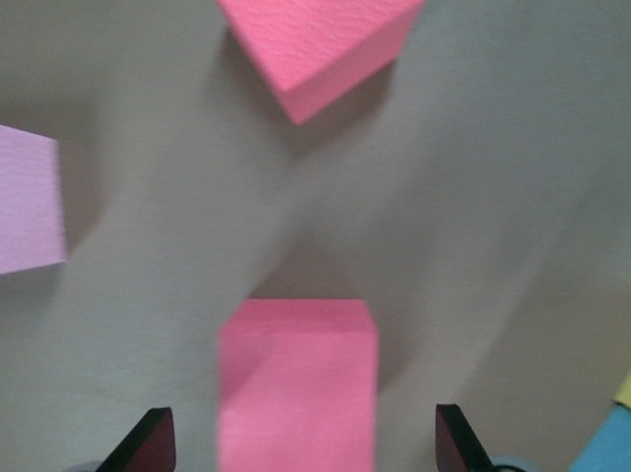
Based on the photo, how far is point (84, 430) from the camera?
0.232 m

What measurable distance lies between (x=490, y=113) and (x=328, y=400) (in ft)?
0.508

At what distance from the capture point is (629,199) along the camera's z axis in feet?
0.708

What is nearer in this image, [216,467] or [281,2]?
[281,2]

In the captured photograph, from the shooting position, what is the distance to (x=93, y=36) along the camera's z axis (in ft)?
0.716

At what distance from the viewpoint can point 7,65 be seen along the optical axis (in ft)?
0.722

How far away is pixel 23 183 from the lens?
196mm

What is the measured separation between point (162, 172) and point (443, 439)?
0.566ft

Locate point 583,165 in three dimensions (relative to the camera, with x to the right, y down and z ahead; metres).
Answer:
(0.133, -0.035, 0.215)

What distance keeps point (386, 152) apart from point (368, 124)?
1.6cm

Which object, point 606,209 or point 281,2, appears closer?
point 281,2

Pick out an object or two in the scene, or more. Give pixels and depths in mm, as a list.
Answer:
- red foam cube [298, 388]: 162 mm

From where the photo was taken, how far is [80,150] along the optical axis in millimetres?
222

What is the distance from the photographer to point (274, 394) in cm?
16.2

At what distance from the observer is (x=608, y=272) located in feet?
0.720

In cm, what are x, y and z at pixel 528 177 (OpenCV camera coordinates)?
(10.6, -2.9, 21.7)

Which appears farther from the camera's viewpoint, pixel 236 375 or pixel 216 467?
pixel 216 467

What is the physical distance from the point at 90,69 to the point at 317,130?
11.3cm
